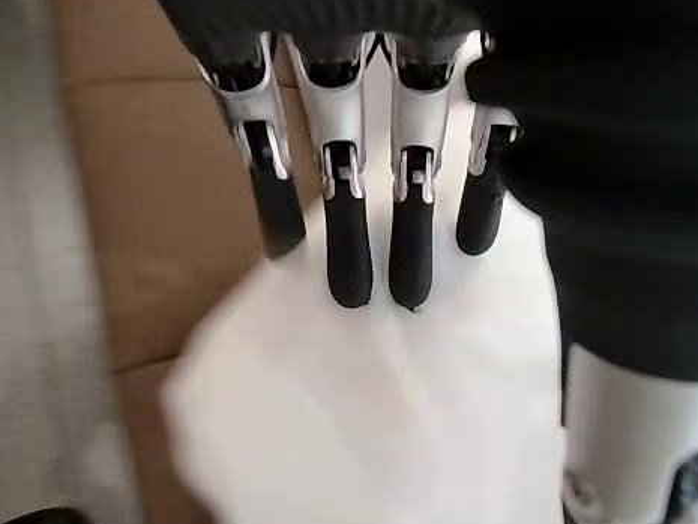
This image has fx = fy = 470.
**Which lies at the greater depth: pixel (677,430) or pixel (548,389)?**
Pixel (548,389).

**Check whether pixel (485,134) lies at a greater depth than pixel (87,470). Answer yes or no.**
No.

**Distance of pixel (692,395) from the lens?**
6.5 cm.

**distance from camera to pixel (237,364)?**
21.0 cm.

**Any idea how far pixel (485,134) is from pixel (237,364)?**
14.0 cm.

